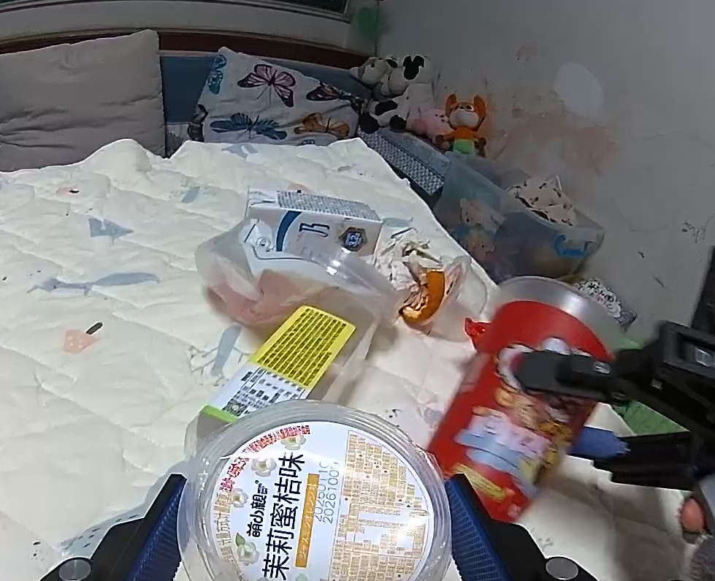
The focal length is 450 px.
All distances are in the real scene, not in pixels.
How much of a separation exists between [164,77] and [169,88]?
44 mm

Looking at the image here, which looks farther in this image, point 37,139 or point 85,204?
point 37,139

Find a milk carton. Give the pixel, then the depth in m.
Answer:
(316,225), 0.348 m

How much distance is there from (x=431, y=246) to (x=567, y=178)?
3.150 ft

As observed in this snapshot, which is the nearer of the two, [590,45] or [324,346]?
[324,346]

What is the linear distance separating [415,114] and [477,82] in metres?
0.27

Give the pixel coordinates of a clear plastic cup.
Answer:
(323, 514)

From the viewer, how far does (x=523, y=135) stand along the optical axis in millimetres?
1365

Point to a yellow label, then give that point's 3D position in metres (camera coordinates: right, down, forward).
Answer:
(301,353), at (-0.028, 0.031, 0.223)

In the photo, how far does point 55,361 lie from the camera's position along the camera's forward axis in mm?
235

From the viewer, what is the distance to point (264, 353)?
217 mm

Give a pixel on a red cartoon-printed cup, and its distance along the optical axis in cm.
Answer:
(506, 426), 19.8 cm

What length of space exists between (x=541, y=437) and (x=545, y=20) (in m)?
1.50

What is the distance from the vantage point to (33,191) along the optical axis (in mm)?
406

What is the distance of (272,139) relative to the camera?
1.50 metres

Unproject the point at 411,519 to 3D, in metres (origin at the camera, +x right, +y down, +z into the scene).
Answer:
(0.014, 0.056, 0.101)

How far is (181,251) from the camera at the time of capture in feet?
1.21

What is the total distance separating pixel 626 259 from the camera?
3.533 feet

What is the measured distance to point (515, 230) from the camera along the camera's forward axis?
1.08m

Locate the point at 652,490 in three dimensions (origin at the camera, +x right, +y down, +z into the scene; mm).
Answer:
(248, 147, 283)

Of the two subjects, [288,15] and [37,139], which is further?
[288,15]
